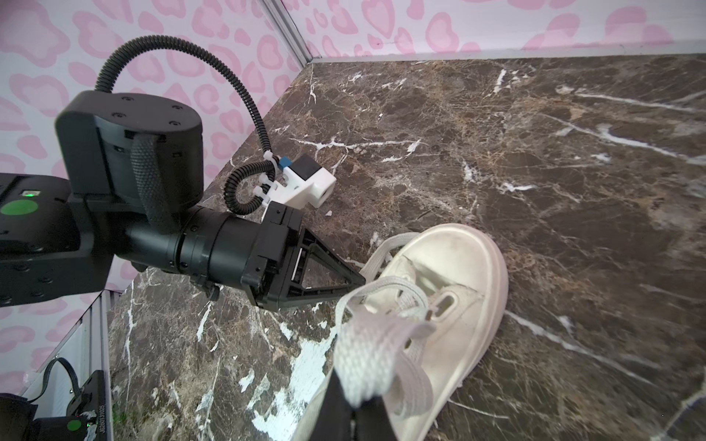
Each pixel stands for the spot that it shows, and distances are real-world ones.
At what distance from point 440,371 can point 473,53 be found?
0.406 meters

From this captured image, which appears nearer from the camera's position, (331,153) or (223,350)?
(223,350)

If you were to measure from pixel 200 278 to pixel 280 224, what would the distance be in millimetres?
75

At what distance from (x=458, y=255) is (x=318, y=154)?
0.304 m

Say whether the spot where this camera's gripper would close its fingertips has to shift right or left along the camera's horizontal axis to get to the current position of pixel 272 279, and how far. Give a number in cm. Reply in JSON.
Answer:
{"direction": "left", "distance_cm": 6.5}

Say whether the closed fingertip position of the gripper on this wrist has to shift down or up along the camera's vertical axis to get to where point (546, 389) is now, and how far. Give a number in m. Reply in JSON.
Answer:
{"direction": "down", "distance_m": 0.059}

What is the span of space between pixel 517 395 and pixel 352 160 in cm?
30.9

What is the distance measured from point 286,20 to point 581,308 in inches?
29.40

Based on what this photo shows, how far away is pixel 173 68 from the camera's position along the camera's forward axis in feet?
1.720

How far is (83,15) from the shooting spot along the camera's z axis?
16.74 inches

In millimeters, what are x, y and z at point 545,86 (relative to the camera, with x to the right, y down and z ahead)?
(220, -144, 281)

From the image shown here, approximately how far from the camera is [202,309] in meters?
0.383

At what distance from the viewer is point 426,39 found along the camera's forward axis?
0.425 m

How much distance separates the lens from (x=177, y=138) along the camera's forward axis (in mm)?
154

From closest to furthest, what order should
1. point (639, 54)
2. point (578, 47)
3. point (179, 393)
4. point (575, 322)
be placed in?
point (575, 322), point (639, 54), point (578, 47), point (179, 393)

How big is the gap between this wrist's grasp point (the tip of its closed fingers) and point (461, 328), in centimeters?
10.9

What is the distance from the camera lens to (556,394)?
168 mm

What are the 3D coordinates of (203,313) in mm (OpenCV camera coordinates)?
(-227, 132, 377)

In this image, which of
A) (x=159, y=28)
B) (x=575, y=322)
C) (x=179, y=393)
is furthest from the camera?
(x=159, y=28)

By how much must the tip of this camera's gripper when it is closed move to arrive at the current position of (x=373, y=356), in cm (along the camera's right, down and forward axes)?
(0.8, -1.3, -2.1)

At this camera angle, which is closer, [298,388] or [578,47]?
[298,388]

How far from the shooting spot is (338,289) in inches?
8.88

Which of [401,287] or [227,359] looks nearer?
[401,287]

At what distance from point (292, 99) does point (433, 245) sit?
20.22 inches

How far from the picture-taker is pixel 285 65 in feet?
2.189

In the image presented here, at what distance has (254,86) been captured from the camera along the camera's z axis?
0.637m

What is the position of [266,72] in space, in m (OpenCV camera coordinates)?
(-0.222, -0.363, 0.645)
